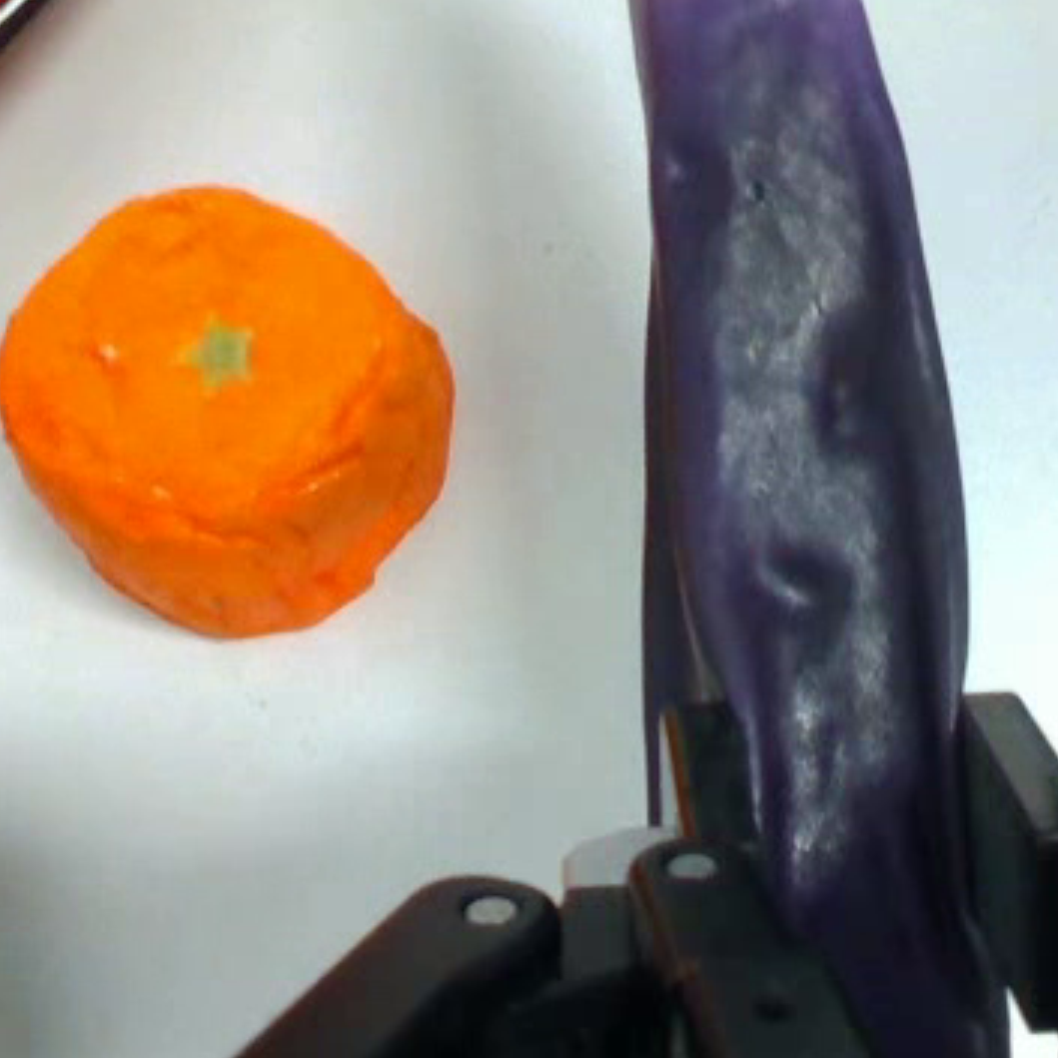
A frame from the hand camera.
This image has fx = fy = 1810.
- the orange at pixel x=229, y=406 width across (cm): 6
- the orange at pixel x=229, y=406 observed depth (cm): 24
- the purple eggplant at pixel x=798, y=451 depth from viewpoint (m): 0.20
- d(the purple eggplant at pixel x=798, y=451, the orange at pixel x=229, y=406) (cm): 8
